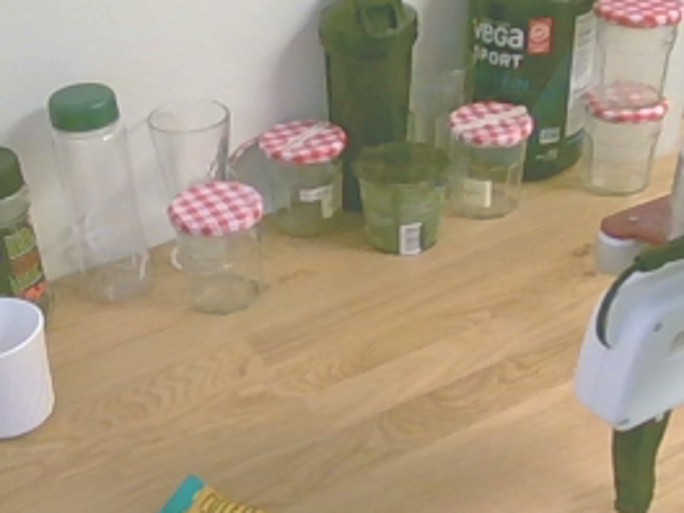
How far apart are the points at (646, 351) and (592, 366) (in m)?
0.030
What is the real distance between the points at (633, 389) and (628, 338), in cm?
2.9
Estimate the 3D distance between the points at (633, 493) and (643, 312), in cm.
14.9
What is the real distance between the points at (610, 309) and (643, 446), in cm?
11.0
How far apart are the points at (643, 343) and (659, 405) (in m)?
0.051
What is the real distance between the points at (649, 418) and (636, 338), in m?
0.072
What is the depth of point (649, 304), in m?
0.490
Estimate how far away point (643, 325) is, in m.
0.490
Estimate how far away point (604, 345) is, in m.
0.508
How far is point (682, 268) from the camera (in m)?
0.506
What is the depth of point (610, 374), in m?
0.509
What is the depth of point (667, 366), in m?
0.515
